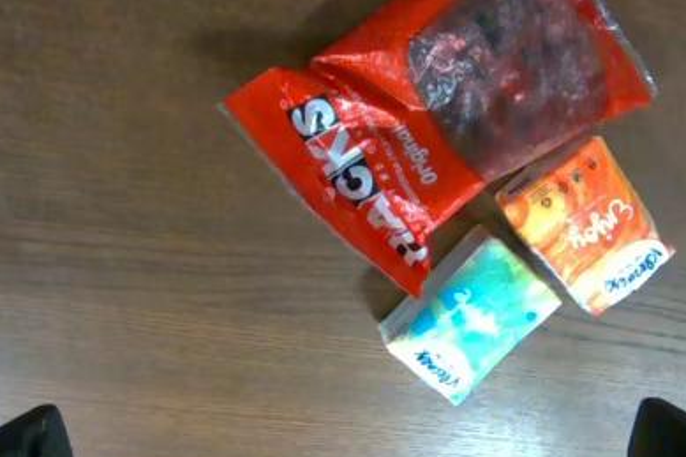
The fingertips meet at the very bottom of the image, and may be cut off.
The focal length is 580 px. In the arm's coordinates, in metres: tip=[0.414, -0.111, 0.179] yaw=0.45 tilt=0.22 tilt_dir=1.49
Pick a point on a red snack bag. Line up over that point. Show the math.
Red snack bag: at (487, 66)
Where the gripper would land: (311, 219)
Error right in the image ≈ 0.073 m
Error up in the image ≈ 0.062 m
Image right, in the arm's axes = (cos(yaw), sin(yaw)) = (cos(0.45), sin(0.45)) = (0.900, 0.435)
Image up, in the arm's axes = (-sin(yaw), cos(yaw)) = (-0.435, 0.900)
Move = error right × image right + error up × image up = 0.073 × (0.900, 0.435) + 0.062 × (-0.435, 0.900) = (0.039, 0.088) m
Target = tip + move = (0.414, -0.111) + (0.039, 0.088) = (0.453, -0.023) m
Distance to move = √(0.039² + 0.088²) = 0.096 m
Already lined up (within 0.02 m)? 0.096 ≥ 0.02, so no
